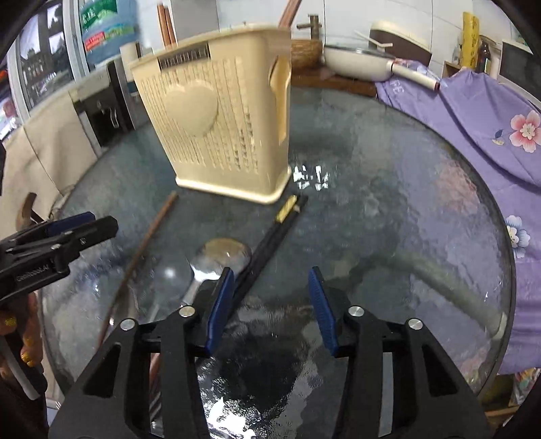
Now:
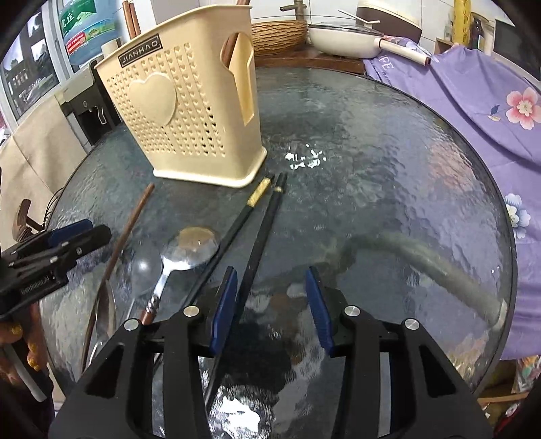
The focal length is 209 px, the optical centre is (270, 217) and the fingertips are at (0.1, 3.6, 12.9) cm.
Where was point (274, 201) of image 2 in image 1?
[295, 218]
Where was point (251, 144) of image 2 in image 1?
[280, 162]
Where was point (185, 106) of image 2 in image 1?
[225, 119]
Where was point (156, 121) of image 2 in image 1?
[189, 130]
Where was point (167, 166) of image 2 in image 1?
[192, 176]
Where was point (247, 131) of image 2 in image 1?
[280, 150]
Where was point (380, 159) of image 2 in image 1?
[393, 182]
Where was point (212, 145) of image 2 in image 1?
[246, 159]
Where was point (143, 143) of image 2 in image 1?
[171, 150]
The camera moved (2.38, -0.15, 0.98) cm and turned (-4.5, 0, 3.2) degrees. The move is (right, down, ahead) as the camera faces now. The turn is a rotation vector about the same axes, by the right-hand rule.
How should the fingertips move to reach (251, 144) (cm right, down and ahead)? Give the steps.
In image 1: (280, 162)
Lens distortion: small
Corrected for the turn = (280, 162) rotated by (4.5, 0, -3.2) degrees = (277, 144)
Disparity in x = 277 − 251 = 26 px
Pixels from centre = 277 − 270 = 7 px
Depth = (focal length × move right − pixels from centre × move ahead) / disparity = (209 × 2.38 − 7 × 0.98) / 26 = (497.42 − 6.86) / 26 = 490.56 / 26 = 18.9 cm
Right of the camera ≈ -1.8 cm
Down from the camera ≈ -6.9 cm
From the fingertips = (right, down, depth) − fingertips = (-1.8, -6.9, 18.9) − (0.1, 3.6, 12.9) = (-1.9, -10.5, 6.0) cm
Would closing now pinch that exact spot? no
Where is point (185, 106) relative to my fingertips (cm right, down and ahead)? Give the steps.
In image 1: (225, 119)
Lens distortion: too large to triangulate
Depth by eye ≈ 13.1 cm
Right of the camera ≈ -6.3 cm
Down from the camera ≈ -8.4 cm
From the fingertips = (right, down, depth) − fingertips = (-6.3, -8.4, 13.1) − (0.1, 3.6, 12.9) = (-6.4, -12.0, 0.2) cm
Would closing now pinch that exact spot? no
